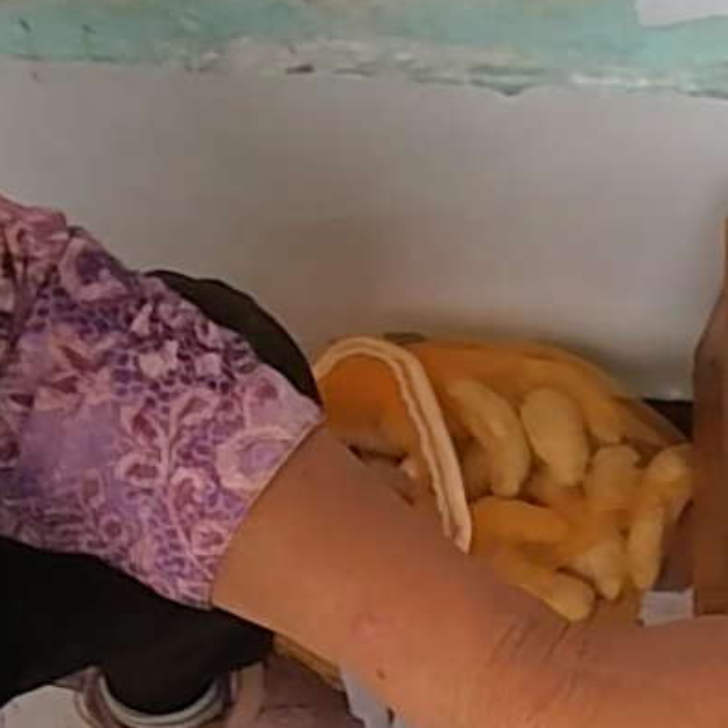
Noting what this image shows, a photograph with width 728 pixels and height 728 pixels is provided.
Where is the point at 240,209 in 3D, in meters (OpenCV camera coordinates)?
(-0.079, -0.100, 0.707)

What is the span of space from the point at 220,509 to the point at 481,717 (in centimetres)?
9.8

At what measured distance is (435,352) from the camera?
719 mm

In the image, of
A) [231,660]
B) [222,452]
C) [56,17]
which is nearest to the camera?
[222,452]

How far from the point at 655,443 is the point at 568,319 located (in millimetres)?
116

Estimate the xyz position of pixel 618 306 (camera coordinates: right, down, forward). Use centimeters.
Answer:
(16.9, -3.8, 71.6)

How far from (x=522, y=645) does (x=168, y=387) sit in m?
0.134

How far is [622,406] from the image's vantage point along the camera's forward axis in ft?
2.304

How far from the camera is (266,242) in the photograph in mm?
726

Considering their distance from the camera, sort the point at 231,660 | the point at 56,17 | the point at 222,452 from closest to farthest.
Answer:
1. the point at 222,452
2. the point at 56,17
3. the point at 231,660

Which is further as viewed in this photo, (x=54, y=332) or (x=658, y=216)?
(x=658, y=216)

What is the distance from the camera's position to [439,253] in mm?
704

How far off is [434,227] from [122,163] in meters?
0.202

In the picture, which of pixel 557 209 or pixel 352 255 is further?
pixel 352 255

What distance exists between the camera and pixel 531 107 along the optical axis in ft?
1.923

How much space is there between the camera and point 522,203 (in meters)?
0.653

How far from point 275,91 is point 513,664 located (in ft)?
1.340

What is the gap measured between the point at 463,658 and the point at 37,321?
0.555 feet

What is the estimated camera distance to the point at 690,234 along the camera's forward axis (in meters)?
0.647

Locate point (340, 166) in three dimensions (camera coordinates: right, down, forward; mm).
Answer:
(-14, -119, 659)

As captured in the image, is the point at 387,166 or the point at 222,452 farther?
the point at 387,166

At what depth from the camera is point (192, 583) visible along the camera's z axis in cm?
34.2

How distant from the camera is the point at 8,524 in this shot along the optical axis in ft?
1.301
